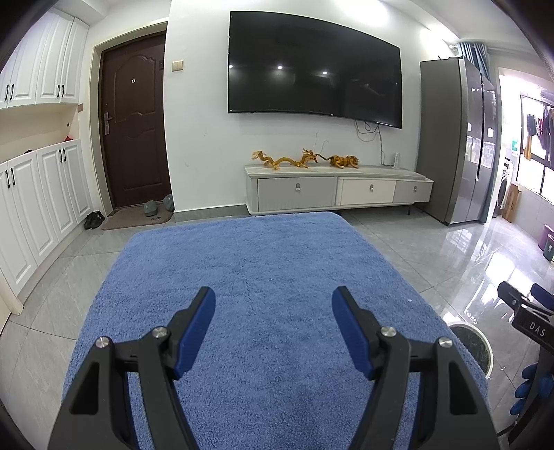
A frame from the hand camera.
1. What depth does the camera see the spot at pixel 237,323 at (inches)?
Roughly 10.9 in.
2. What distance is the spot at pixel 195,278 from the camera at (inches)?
Roughly 14.1 in.
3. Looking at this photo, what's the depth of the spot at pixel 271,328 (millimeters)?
Roughly 269 mm.
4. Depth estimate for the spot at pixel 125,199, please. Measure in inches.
Roughly 76.3 in.
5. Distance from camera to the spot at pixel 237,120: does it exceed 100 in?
No.
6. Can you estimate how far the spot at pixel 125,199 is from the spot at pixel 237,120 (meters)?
Roughly 1.579 m.
